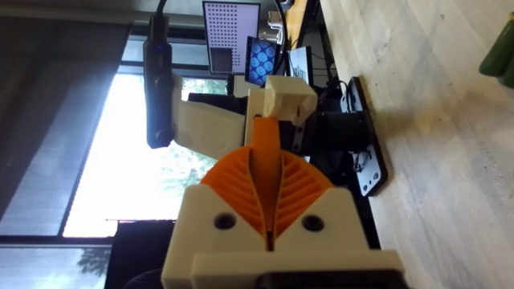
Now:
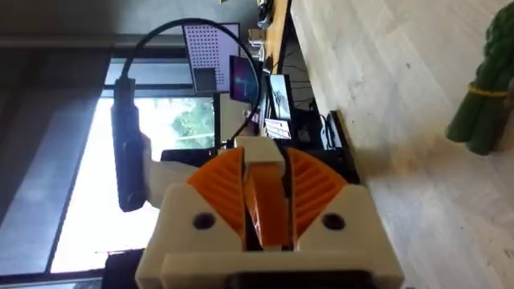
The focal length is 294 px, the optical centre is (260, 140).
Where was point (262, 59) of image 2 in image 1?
[280, 42]
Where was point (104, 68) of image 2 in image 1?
[121, 44]
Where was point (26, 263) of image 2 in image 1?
[40, 226]
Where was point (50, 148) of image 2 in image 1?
[67, 118]
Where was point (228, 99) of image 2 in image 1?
[242, 82]
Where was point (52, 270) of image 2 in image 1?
[64, 234]
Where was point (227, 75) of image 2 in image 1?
[244, 57]
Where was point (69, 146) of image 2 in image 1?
[84, 118]
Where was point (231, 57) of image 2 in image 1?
[249, 38]
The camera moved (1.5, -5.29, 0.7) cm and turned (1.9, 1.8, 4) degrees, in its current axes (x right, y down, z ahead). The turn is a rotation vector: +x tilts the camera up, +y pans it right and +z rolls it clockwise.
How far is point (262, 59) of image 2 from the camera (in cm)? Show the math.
Same point in image 1: (280, 42)
Lens distortion: small
Corrected for the turn = (280, 42) rotated by (-1.9, -1.8, -4) degrees = (264, 52)
Shift in y = 52 - 59 = -7 px, too small to triangulate
Depth by eye ≈ 216.6 cm
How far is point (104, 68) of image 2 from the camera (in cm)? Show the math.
Same point in image 1: (121, 44)
Lens distortion: small
Corrected for the turn = (121, 44) rotated by (-1.9, -1.8, -4) degrees = (105, 64)
Shift in y = 64 - 68 = -4 px, too small to triangulate
Depth by eye ≈ 318.6 cm
